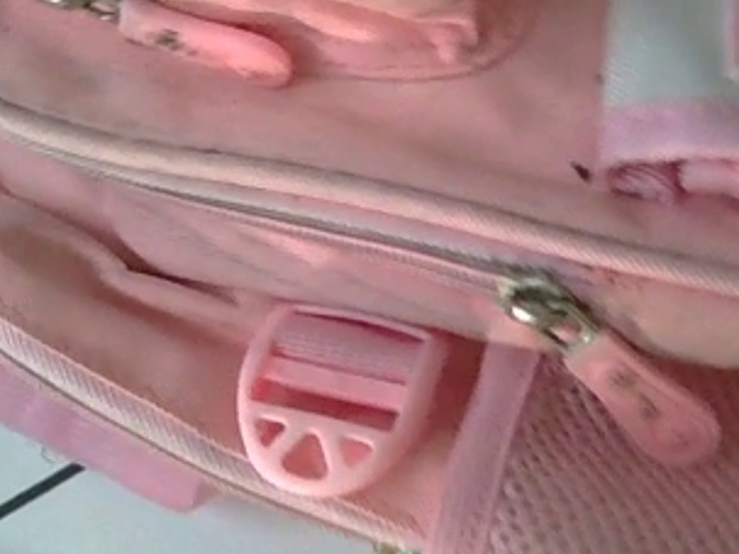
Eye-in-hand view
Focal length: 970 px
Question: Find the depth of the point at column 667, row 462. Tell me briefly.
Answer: 15.8 cm from the camera.

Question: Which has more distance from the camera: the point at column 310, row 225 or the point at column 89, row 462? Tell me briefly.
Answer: The point at column 89, row 462 is further away.

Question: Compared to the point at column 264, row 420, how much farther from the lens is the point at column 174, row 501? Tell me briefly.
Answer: Just about 7.9 cm.

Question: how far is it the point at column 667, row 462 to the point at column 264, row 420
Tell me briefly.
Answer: The distance is about 6.9 cm.

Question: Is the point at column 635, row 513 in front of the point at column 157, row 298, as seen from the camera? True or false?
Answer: True.

